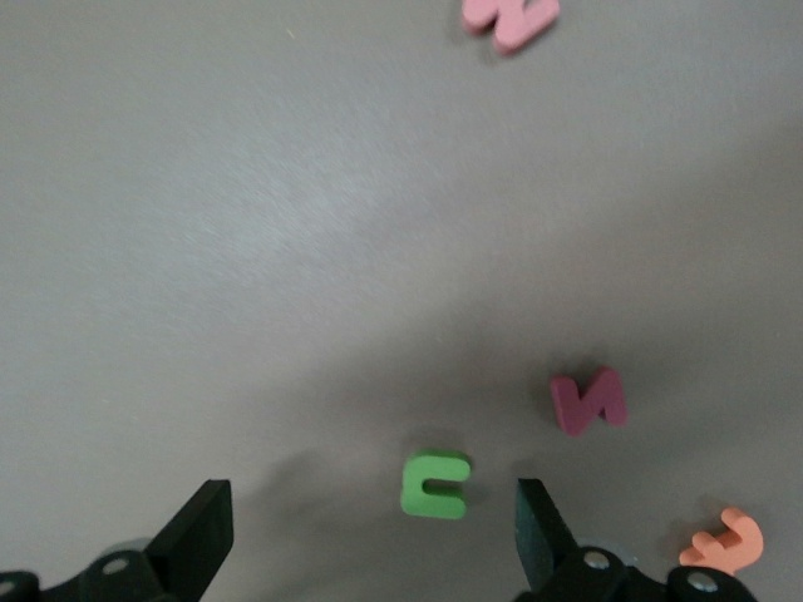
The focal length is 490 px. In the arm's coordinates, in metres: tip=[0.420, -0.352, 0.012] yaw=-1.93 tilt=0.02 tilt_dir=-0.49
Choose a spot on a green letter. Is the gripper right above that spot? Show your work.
Green letter: pixel (415, 487)
Where the gripper would land: (378, 465)
Offset right in the image ≈ 0.014 m
Offset up in the image ≈ -0.006 m
Image right, in the arm's axes = (cos(yaw), sin(yaw)) = (cos(-1.93), sin(-1.93)) = (-0.352, -0.936)
Image up, in the arm's axes = (-sin(yaw), cos(yaw)) = (0.936, -0.352)
Move = offset right · image right + offset up · image up = 0.014 · (-0.352, -0.936) + (-0.006) · (0.936, -0.352) = (-0.011, -0.011) m
Goal = tip + move = (0.420, -0.352) + (-0.011, -0.011) = (0.409, -0.363) m
Distance to move = √((-0.011)² + (-0.011)²) = 0.016 m
Lined up (within 0.02 m)? 0.016 < 0.02, so yes
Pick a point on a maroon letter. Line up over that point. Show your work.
Maroon letter: pixel (589, 401)
Where the gripper would land: (378, 465)
Offset right in the image ≈ 0.079 m
Offset up in the image ≈ 0.024 m
Image right, in the arm's axes = (cos(yaw), sin(yaw)) = (cos(-1.93), sin(-1.93)) = (-0.352, -0.936)
Image up, in the arm's axes = (-sin(yaw), cos(yaw)) = (0.936, -0.352)
Move = offset right · image right + offset up · image up = 0.079 · (-0.352, -0.936) + 0.024 · (0.936, -0.352) = (-0.005, -0.082) m
Goal = tip + move = (0.420, -0.352) + (-0.005, -0.082) = (0.415, -0.434) m
Distance to move = √((-0.005)² + (-0.082)²) = 0.082 m
Lined up already (within 0.02 m)? 0.082 ≥ 0.02, so no
